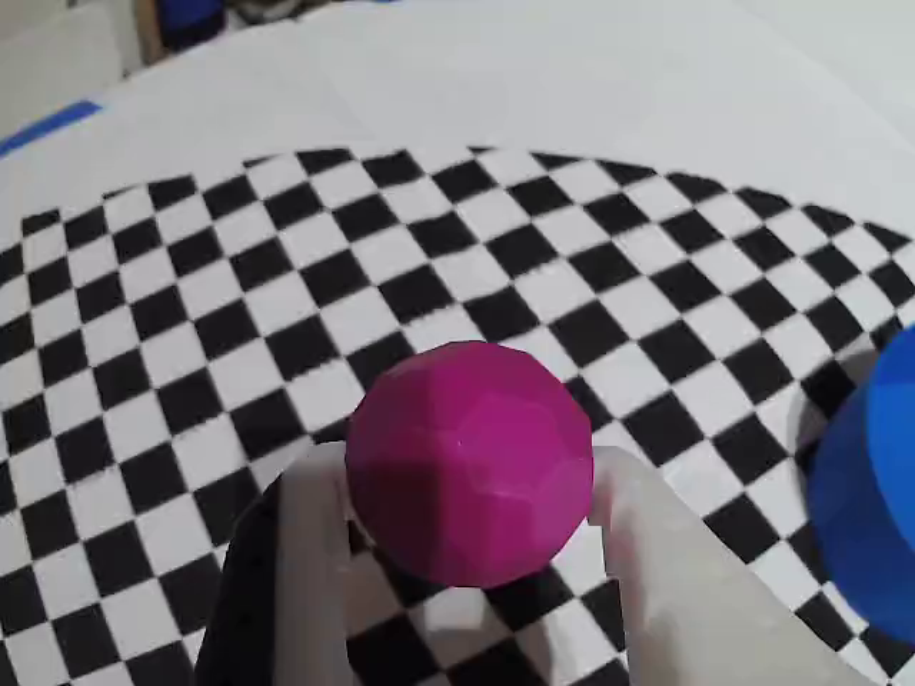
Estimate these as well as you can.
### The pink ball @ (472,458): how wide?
~3.6 centimetres

